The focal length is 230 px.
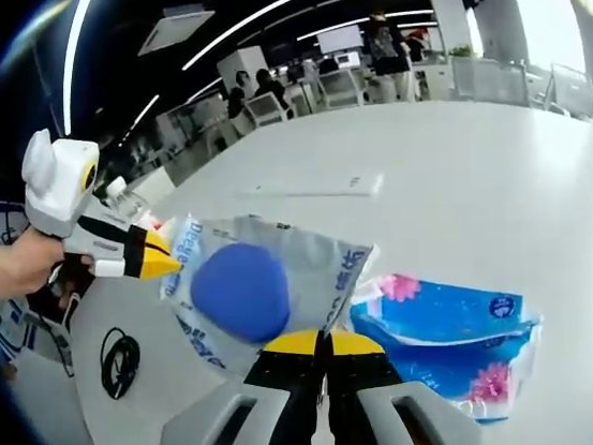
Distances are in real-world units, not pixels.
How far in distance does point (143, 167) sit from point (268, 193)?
516.0 centimetres

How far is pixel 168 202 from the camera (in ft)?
2.213

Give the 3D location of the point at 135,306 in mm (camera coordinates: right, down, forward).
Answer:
(-282, 139, 299)

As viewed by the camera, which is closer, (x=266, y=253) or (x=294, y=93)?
(x=266, y=253)

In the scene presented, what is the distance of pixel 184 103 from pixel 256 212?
17.373 feet

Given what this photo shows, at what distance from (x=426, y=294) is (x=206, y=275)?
0.194m

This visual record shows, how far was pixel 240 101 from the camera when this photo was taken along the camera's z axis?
2926 millimetres

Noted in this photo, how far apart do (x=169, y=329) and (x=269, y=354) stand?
0.749ft

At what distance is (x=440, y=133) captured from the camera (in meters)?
0.381

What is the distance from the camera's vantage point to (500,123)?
34.2 centimetres

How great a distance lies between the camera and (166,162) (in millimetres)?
4359

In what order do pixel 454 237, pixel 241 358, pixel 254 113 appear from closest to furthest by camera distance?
1. pixel 241 358
2. pixel 454 237
3. pixel 254 113

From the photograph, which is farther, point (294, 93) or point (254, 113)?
point (294, 93)

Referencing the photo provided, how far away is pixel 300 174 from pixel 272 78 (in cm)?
297.0

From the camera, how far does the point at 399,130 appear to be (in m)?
0.453

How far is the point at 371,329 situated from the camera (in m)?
0.129

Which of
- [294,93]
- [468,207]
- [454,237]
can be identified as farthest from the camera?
[294,93]

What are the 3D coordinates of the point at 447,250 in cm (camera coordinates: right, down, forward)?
(14.5, 2.6, 18.3)

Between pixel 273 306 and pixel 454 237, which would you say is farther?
pixel 454 237

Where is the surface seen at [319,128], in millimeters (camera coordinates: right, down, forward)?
(65, -295, 662)

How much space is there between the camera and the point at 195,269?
8.29 inches

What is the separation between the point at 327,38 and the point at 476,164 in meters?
3.232

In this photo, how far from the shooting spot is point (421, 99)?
210.2cm
